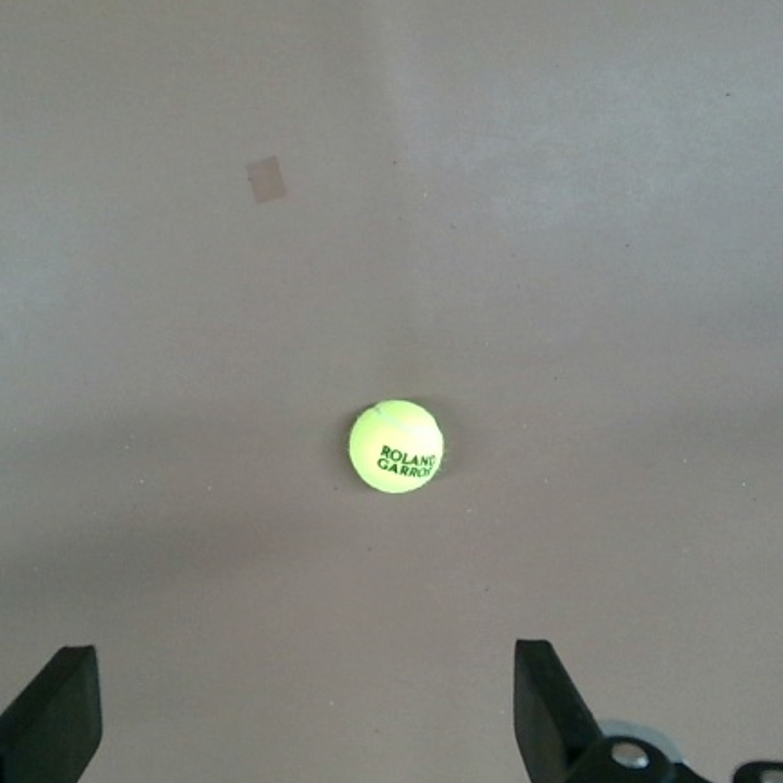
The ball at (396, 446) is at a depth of 48.9 cm.
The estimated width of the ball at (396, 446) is 6.9 cm.
